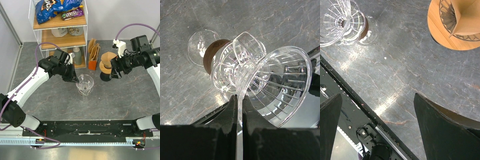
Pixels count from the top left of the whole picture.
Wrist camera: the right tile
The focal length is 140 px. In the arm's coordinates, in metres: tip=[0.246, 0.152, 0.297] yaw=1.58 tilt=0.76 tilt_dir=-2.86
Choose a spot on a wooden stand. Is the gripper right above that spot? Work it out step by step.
Wooden stand: pixel (438, 30)
Going straight down, the gripper lands at: (402, 71)
Offset right in the picture ~ 0.075 m
Offset up in the picture ~ 0.087 m
Picture right, in the arm's axes = (cos(yaw), sin(yaw)) = (cos(1.58), sin(1.58)) = (-0.009, 1.000)
Picture up, in the arm's axes = (-sin(yaw), cos(yaw)) = (-1.000, -0.009)
Move = offset right * picture right + offset up * picture up = 0.075 * (-0.009, 1.000) + 0.087 * (-1.000, -0.009) = (-0.088, 0.074) m
Target = tip + move = (0.246, 0.152) + (-0.088, 0.074) = (0.158, 0.226) m
Length of the move = sqrt((-0.088)**2 + 0.074**2) = 0.115 m
Lined up (within 0.02 m)? 0.115 >= 0.02, so no
